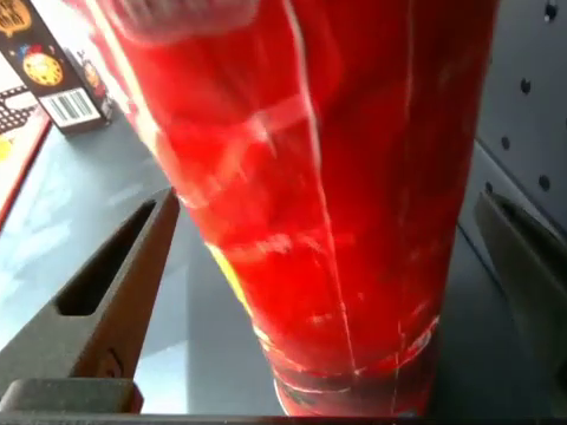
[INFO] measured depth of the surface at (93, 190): 29.3cm.
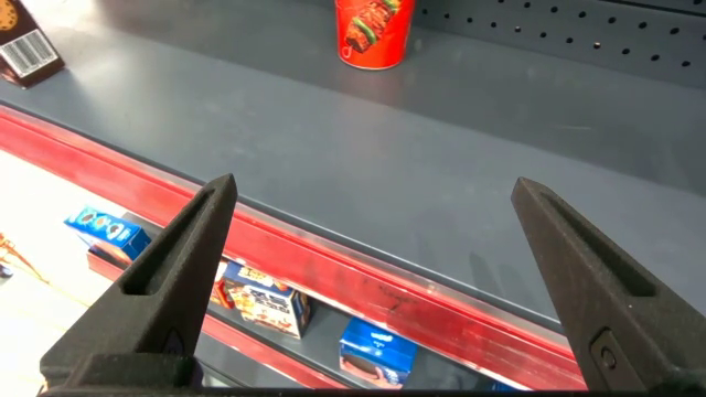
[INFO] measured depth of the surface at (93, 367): 5.8cm.
